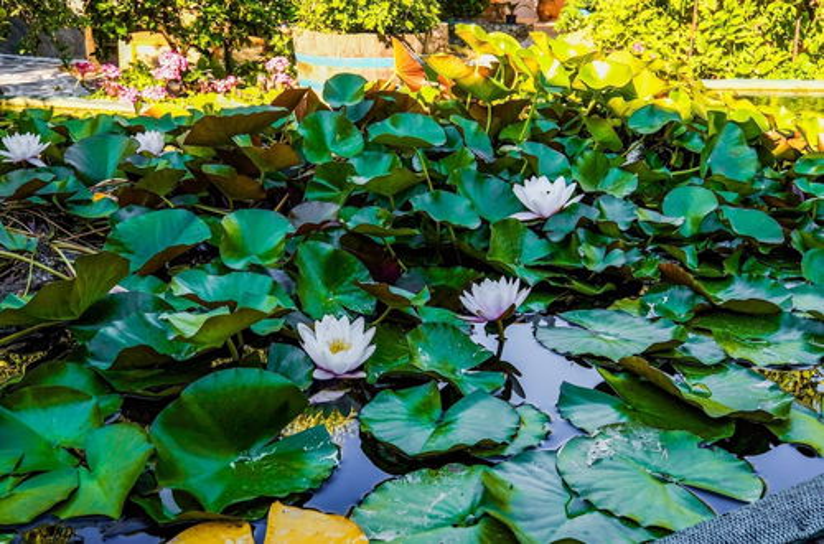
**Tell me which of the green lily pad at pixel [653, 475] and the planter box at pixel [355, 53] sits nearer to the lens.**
The green lily pad

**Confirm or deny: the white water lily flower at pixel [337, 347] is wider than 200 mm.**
No

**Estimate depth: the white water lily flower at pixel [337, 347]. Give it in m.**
Approx. 1.743 m

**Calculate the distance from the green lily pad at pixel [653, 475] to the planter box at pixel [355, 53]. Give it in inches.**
Approx. 109.4 in

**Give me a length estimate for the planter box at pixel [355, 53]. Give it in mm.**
Approx. 547 mm

